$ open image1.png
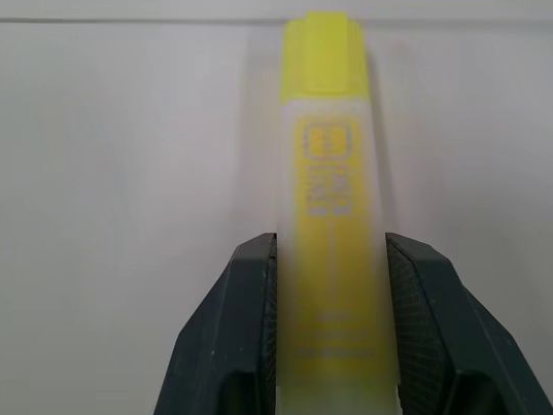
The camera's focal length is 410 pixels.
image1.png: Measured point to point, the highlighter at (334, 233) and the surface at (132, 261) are 5 centimeters apart.
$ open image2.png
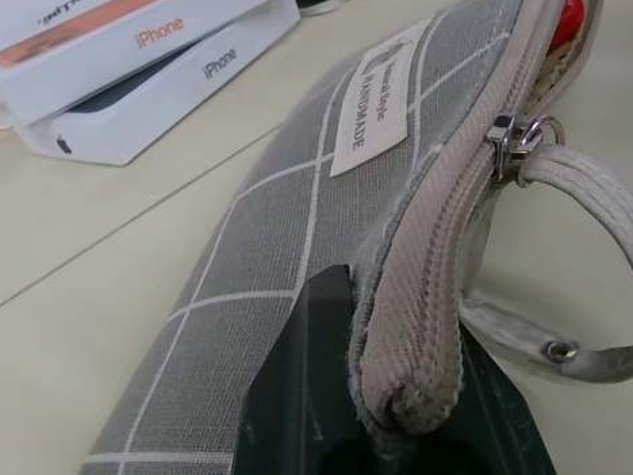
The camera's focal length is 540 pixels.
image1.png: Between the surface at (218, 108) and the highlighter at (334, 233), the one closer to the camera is the highlighter at (334, 233).
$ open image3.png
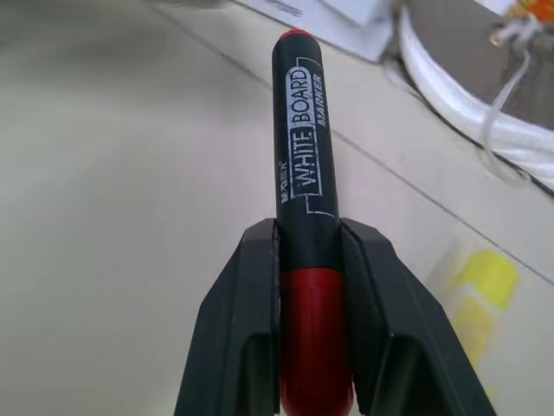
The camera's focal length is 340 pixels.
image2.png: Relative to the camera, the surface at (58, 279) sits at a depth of 21 centimeters.
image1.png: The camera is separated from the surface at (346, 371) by 7 centimeters.
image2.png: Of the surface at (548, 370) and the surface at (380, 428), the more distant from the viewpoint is the surface at (548, 370).
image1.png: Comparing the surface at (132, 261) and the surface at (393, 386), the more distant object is the surface at (132, 261).
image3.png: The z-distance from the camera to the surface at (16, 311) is 11 centimeters.
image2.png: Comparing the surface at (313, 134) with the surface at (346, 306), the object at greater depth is the surface at (313, 134).
